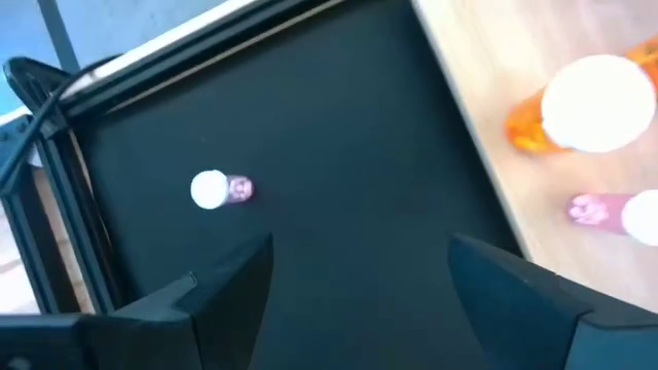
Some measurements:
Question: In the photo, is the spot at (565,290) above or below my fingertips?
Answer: Below.

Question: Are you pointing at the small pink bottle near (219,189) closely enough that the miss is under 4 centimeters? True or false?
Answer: false

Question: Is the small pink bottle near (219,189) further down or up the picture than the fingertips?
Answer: Up.

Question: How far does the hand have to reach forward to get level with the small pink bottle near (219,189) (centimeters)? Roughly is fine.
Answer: Approximately 12 centimeters.

